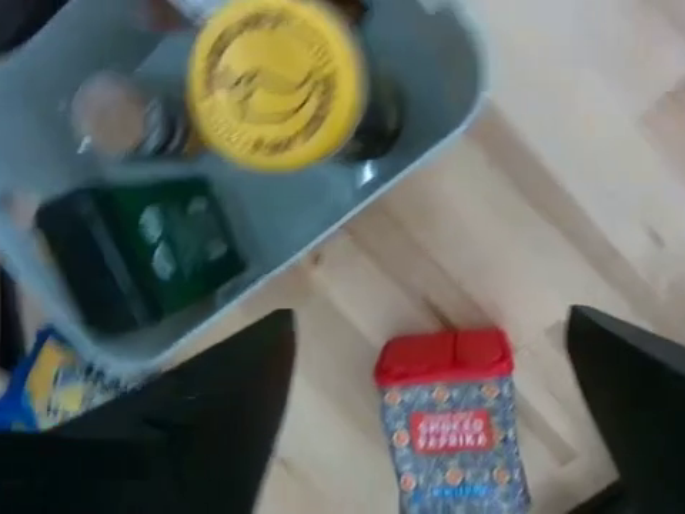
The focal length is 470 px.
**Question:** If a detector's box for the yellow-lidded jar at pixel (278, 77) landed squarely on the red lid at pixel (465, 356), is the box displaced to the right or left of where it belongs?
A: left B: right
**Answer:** B: right

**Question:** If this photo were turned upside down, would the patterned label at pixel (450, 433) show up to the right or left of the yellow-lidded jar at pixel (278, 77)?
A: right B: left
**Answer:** B: left

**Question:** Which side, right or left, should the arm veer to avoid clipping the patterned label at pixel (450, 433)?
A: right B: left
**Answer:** B: left

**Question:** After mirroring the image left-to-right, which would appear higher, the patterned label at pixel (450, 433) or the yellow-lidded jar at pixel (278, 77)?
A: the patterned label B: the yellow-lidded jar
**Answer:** B: the yellow-lidded jar

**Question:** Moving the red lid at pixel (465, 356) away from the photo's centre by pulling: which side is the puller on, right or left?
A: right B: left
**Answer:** A: right

